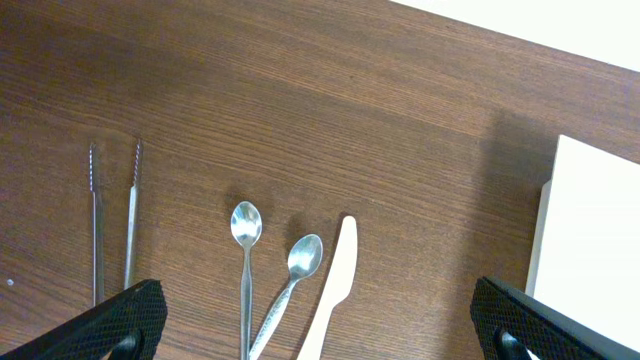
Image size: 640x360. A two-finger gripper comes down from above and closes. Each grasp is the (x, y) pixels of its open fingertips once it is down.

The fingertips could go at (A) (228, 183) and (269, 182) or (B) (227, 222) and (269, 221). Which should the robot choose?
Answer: B

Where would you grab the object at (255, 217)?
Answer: [[222, 226], [274, 225]]

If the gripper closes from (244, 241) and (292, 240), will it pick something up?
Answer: No

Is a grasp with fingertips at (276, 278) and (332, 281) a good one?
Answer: No

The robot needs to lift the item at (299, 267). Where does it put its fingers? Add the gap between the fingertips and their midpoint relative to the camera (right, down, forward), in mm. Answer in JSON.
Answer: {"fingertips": [[277, 256], [332, 257]], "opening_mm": 50, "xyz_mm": [-14, 69, 295]}

